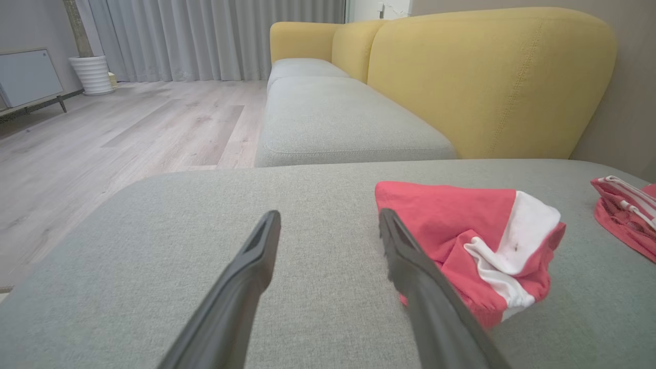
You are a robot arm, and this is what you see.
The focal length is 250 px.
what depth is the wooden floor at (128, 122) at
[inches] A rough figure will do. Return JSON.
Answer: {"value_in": 71}
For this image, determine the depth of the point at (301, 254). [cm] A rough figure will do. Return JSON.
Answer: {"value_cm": 27}
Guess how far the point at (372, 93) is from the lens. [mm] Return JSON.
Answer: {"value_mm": 1140}
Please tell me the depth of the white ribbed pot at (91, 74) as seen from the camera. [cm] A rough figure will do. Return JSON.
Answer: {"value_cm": 243}
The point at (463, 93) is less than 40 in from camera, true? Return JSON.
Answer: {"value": true}
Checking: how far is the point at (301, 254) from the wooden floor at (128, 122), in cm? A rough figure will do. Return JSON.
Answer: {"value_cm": 218}
